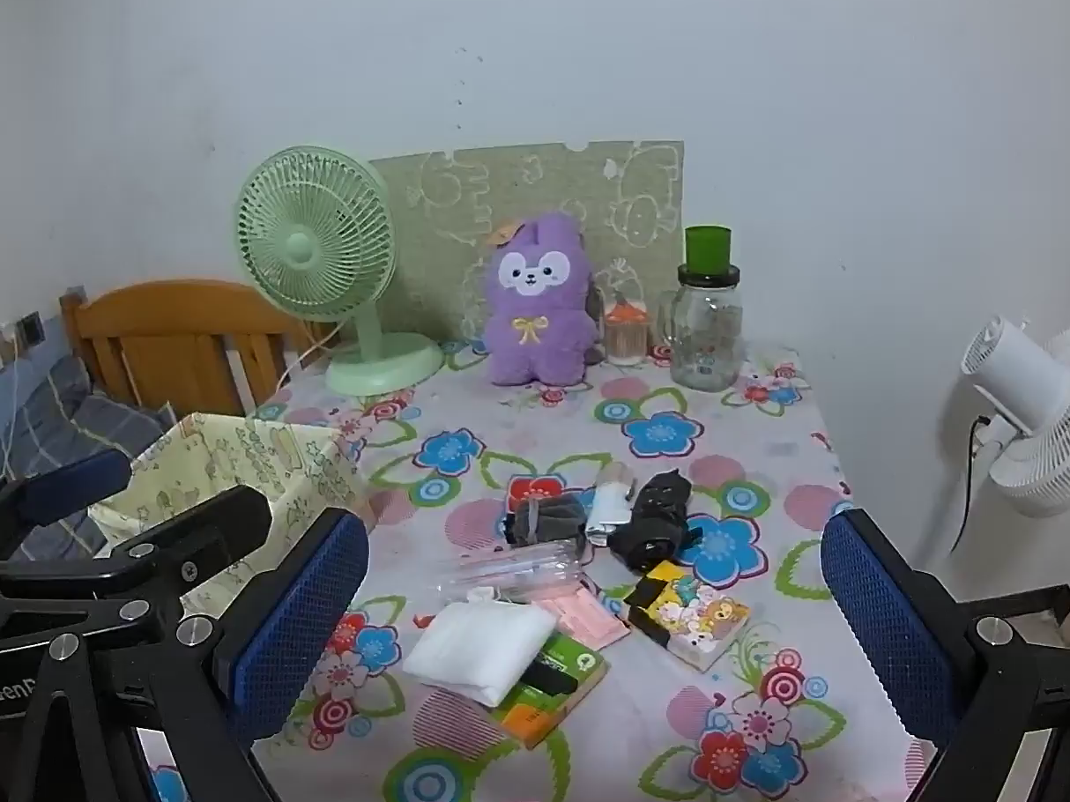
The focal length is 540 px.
depth to the purple plush bunny (cm)	64.1
the pale yellow fabric box depth from viewpoint (cm)	40.9
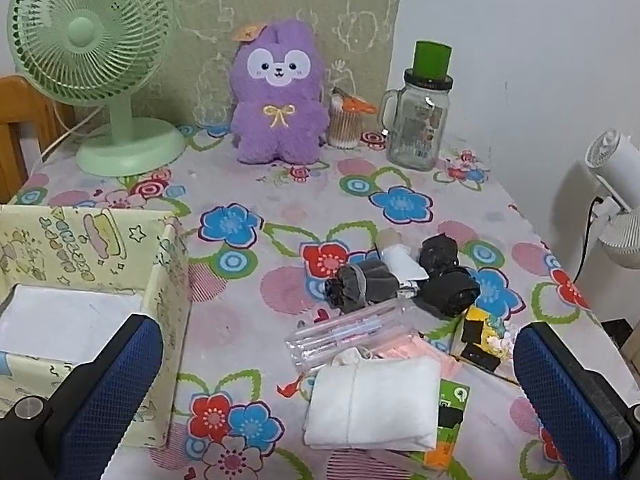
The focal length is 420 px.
depth to the white cloth at 371,404 (cm)	24.9
the green fan depth from viewpoint (cm)	37.1
